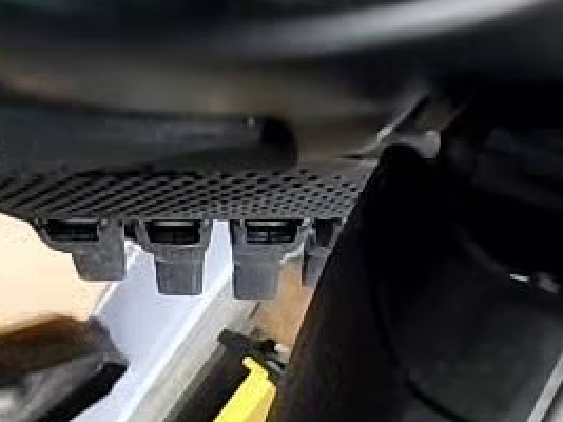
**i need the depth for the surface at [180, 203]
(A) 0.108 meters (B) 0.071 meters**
A

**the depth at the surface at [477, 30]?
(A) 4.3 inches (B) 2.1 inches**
B

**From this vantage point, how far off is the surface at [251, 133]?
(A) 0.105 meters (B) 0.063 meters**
B

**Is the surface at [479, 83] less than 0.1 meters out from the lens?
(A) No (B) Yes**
B

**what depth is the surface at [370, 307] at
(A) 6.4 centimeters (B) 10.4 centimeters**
A

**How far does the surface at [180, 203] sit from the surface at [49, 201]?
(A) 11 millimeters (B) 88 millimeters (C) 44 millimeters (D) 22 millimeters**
D

